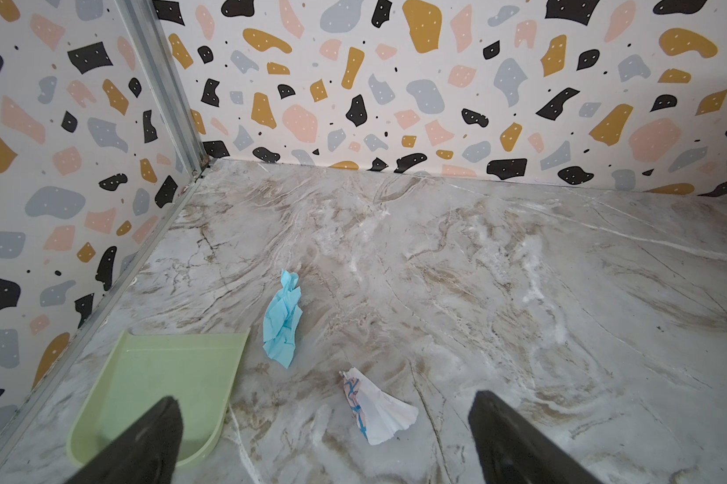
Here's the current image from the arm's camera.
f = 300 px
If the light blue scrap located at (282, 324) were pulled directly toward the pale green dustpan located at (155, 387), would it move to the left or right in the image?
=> left
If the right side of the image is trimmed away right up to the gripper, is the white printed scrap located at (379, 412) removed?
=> yes
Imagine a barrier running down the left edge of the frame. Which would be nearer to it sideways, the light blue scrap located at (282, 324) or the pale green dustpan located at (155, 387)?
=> the pale green dustpan
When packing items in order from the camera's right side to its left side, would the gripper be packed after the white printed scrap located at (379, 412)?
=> yes
